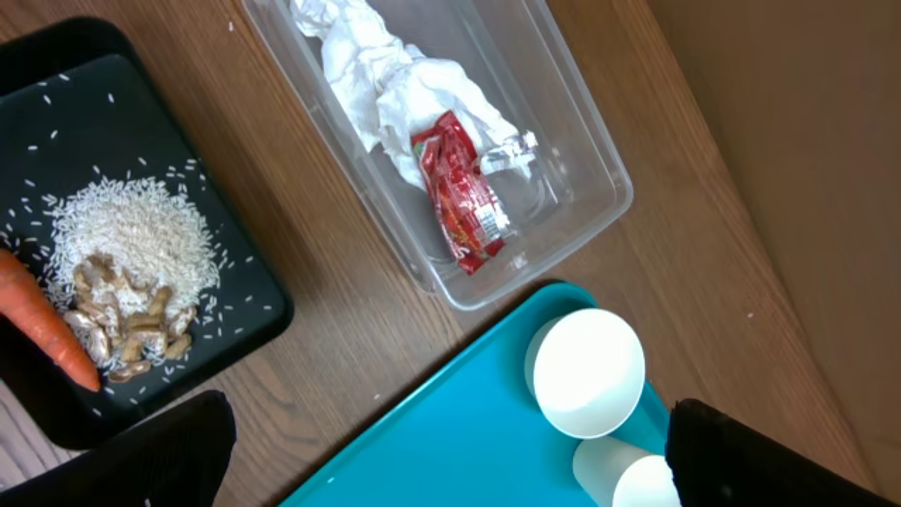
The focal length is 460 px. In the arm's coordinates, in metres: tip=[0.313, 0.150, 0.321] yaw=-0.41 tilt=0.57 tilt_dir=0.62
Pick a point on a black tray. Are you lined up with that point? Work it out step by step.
Black tray: at (240, 303)
Going straight down, the gripper lands at: (334, 300)
Error right in the picture ≈ -0.078 m
Error up in the picture ≈ -0.001 m
Picture right, in the arm's axes = (cos(yaw), sin(yaw)) = (cos(-0.41), sin(-0.41)) = (0.917, -0.399)
Picture up, in the arm's axes = (-sin(yaw), cos(yaw)) = (0.399, 0.917)
Move = error right × picture right + error up × picture up = -0.078 × (0.917, -0.399) + (-0.001) × (0.399, 0.917) = (-0.072, 0.030) m
Goal = tip + move = (0.313, 0.150) + (-0.072, 0.030) = (0.241, 0.180) m
Length of the move = √((-0.072)² + 0.030²) = 0.078 m
Lined up (within 0.02 m)? 0.078 ≥ 0.02, so no
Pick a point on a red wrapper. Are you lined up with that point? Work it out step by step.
Red wrapper: at (462, 197)
Going straight down, the gripper lands at: (334, 300)
Error right in the picture ≈ 0.105 m
Error up in the picture ≈ 0.092 m
Picture right, in the arm's axes = (cos(yaw), sin(yaw)) = (cos(-0.41), sin(-0.41)) = (0.917, -0.399)
Picture up, in the arm's axes = (-sin(yaw), cos(yaw)) = (0.399, 0.917)
Move = error right × picture right + error up × picture up = 0.105 × (0.917, -0.399) + 0.092 × (0.399, 0.917) = (0.133, 0.042) m
Goal = tip + move = (0.313, 0.150) + (0.133, 0.042) = (0.446, 0.192) m
Length of the move = √(0.133² + 0.042²) = 0.139 m
Lined up (within 0.02 m)? 0.139 ≥ 0.02, so no
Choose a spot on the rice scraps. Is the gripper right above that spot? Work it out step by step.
Rice scraps: at (134, 233)
Going straight down, the gripper lands at: (334, 300)
Error right in the picture ≈ -0.154 m
Error up in the picture ≈ 0.055 m
Picture right, in the arm's axes = (cos(yaw), sin(yaw)) = (cos(-0.41), sin(-0.41)) = (0.917, -0.399)
Picture up, in the arm's axes = (-sin(yaw), cos(yaw)) = (0.399, 0.917)
Move = error right × picture right + error up × picture up = -0.154 × (0.917, -0.399) + 0.055 × (0.399, 0.917) = (-0.119, 0.112) m
Goal = tip + move = (0.313, 0.150) + (-0.119, 0.112) = (0.194, 0.262) m
Length of the move = √((-0.119)² + 0.112²) = 0.163 m
Lined up (within 0.02 m)? 0.163 ≥ 0.02, so no
